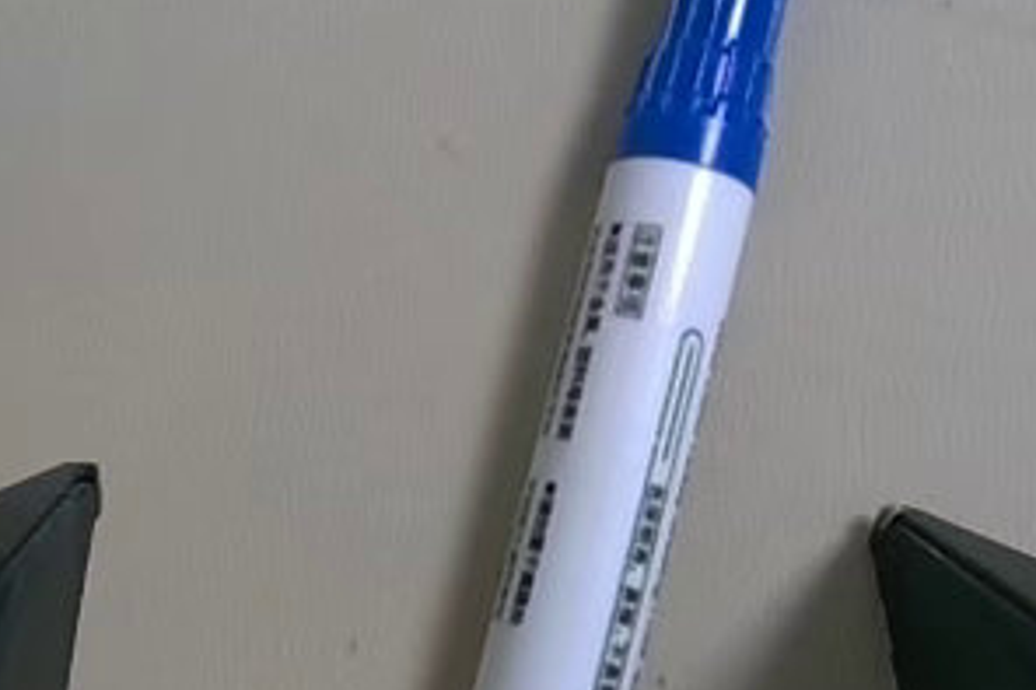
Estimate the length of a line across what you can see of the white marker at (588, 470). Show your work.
Real size ≈ 1.4 cm
Opposite edges: (535, 457), (680, 494)
Size in pixels = √((680 − 535)² + (494 − 457)²) = 150 px
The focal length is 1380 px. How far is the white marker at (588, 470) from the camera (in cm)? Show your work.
Depth = focal length × real size ÷ size in pixels = 1380 × 1.4 ÷ 150 = 12.9 cm
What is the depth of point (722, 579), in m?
0.134
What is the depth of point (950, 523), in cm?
12.0
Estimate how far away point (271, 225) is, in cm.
14.6
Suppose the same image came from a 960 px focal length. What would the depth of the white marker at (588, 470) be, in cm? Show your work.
Depth = focal length × real size ÷ size in pixels = 960 × 1.4 ÷ 150 = 9.0 cm
